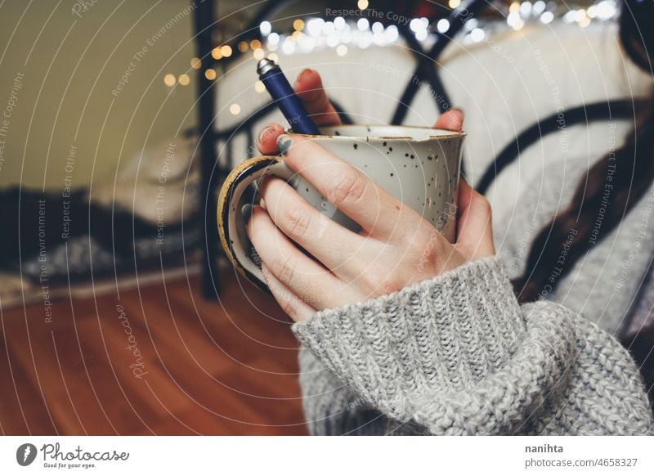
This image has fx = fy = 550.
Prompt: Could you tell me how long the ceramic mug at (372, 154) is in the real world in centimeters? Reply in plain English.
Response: 11.9 cm, roughly.

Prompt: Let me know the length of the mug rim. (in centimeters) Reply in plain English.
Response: Around 9.0 cm long.

